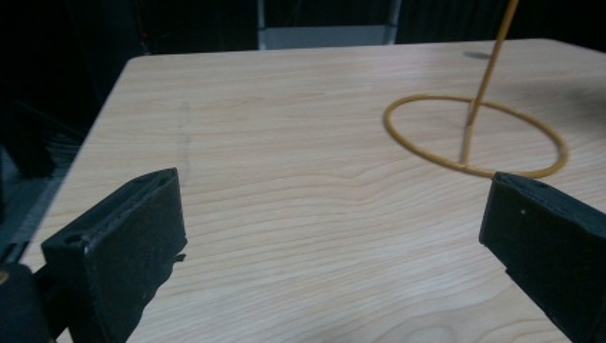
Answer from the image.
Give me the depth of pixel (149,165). 24.1 cm
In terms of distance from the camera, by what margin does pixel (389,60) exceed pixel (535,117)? 15.5 cm
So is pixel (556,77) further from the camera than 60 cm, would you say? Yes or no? no
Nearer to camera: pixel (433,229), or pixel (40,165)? pixel (433,229)
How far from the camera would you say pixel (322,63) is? 46.0 cm
